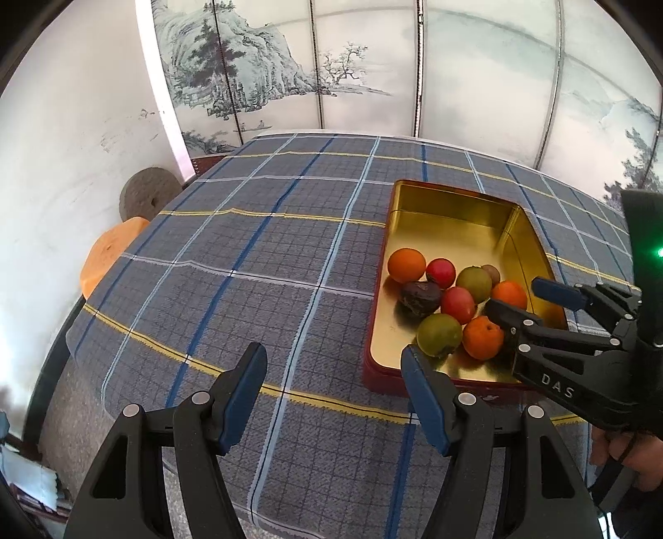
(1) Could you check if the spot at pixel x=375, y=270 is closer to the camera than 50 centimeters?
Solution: yes
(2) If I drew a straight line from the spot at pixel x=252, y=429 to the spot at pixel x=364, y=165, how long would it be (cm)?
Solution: ~42.6 centimeters
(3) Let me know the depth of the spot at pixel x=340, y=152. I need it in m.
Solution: Somewhere near 0.462 meters.
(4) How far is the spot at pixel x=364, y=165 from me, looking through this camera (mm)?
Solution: Somewhere near 419 millimeters.
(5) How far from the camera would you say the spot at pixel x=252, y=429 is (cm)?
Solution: Looks like 16.6 centimeters.
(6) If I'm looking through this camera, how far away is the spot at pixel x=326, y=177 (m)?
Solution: The depth is 0.393 meters.
